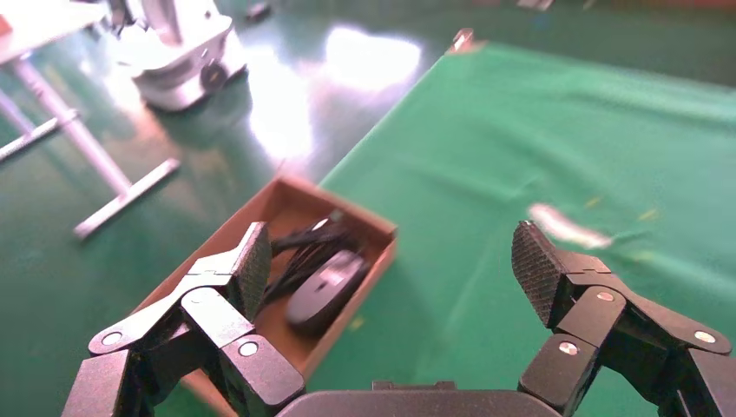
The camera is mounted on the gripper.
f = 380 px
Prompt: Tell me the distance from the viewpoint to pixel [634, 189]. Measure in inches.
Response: around 19.9 inches

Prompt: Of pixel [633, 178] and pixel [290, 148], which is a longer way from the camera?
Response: pixel [290, 148]

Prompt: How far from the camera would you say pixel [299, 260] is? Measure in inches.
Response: around 18.1 inches

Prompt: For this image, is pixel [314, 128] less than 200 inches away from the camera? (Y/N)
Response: Y

